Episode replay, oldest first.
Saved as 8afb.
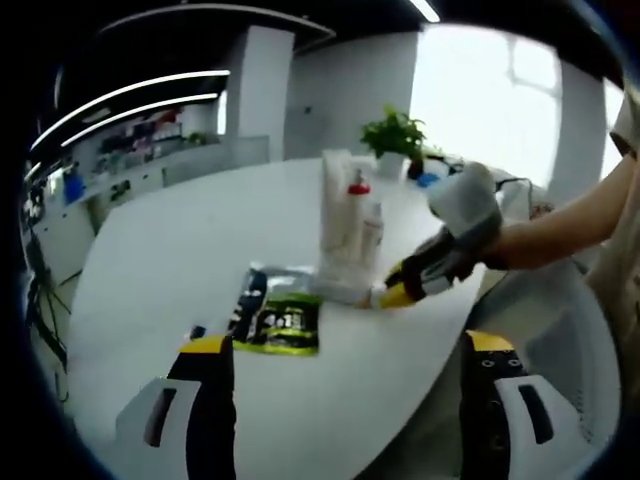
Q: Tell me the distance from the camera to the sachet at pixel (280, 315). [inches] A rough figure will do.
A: 10 inches
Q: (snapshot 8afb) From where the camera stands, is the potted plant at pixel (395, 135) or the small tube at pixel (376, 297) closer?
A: the small tube
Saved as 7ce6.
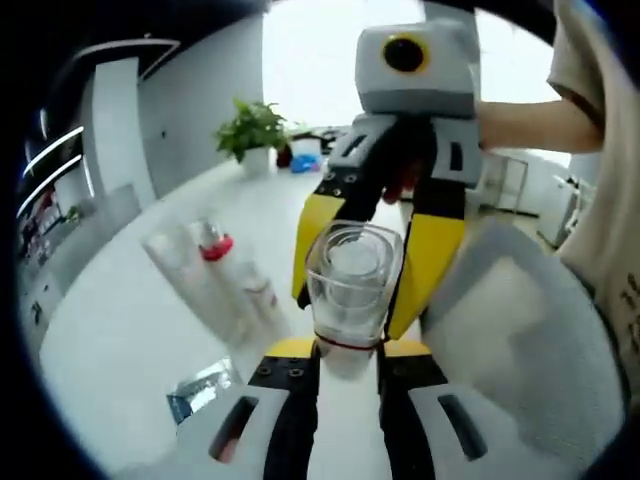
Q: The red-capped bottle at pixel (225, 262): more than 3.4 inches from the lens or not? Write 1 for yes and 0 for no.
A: 1
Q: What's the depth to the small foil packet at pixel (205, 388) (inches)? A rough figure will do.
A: 7 inches
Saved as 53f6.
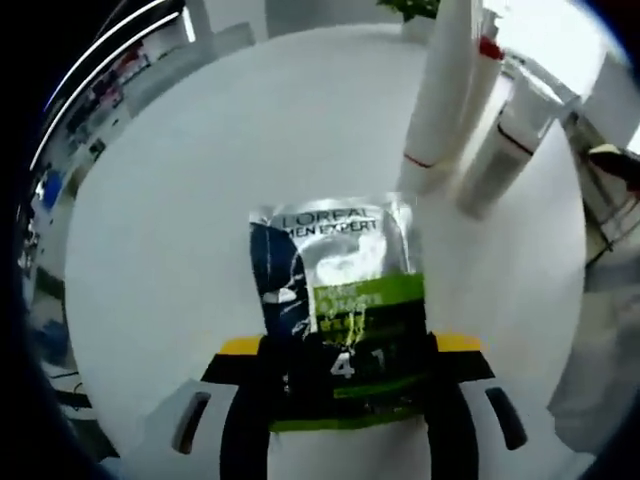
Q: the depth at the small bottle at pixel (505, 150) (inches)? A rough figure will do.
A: 3 inches
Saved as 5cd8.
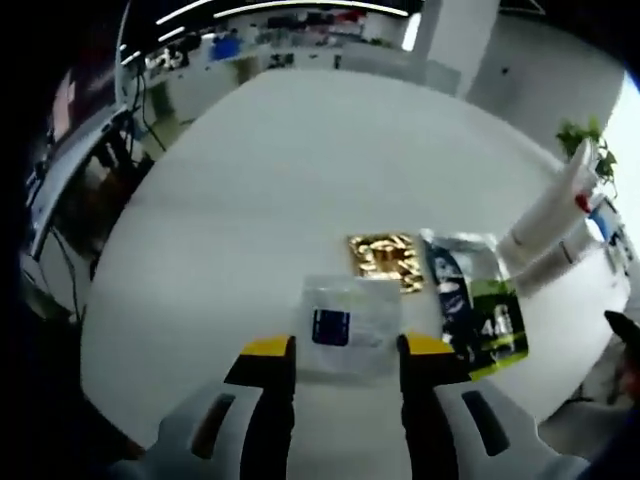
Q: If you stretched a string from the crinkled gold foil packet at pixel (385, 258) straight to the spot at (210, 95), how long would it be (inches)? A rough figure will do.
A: 102 inches
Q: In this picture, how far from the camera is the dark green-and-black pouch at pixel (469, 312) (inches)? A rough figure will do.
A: 6 inches
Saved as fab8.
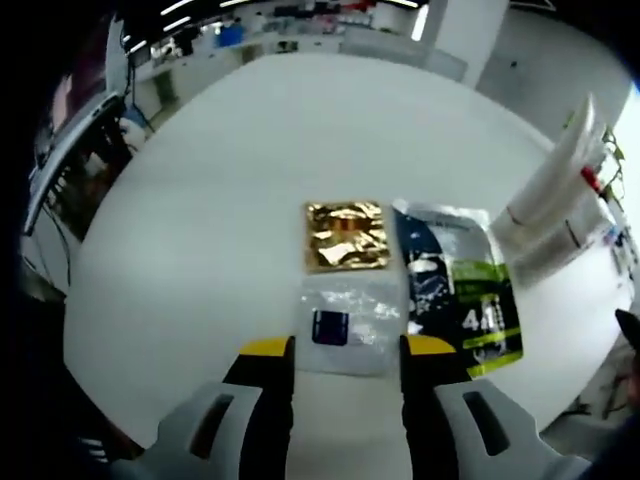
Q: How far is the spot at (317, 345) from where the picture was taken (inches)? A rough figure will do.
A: 5 inches
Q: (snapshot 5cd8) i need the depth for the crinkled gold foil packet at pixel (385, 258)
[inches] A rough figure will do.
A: 8 inches
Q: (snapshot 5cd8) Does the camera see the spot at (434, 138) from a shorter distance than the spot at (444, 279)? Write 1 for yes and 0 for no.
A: 0
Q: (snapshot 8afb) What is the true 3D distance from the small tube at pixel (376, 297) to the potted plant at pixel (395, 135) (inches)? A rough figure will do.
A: 36 inches
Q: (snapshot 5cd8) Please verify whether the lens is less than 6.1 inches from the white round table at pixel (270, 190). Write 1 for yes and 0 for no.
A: 0
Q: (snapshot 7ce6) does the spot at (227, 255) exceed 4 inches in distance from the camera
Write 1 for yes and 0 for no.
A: 1
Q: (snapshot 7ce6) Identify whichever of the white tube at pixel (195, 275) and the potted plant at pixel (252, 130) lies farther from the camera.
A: the potted plant
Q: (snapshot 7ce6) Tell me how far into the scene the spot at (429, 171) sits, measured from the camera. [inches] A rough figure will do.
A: 4 inches
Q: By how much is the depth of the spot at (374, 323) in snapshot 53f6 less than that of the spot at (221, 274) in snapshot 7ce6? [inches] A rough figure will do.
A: 3 inches
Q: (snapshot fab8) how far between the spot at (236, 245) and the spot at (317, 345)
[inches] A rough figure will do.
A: 4 inches
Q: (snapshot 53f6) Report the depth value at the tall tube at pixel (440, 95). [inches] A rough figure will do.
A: 3 inches
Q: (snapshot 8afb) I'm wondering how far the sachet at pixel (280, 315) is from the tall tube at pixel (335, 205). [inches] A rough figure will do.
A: 7 inches
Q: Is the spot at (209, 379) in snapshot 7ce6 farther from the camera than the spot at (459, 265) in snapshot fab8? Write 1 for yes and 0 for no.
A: 1
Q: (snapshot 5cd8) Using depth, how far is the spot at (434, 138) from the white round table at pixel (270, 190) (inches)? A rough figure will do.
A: 13 inches
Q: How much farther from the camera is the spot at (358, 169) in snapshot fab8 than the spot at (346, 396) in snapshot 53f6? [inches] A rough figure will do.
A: 4 inches
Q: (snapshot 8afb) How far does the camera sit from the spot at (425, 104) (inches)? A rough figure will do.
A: 73 inches
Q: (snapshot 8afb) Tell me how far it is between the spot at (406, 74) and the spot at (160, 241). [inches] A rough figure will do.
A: 107 inches
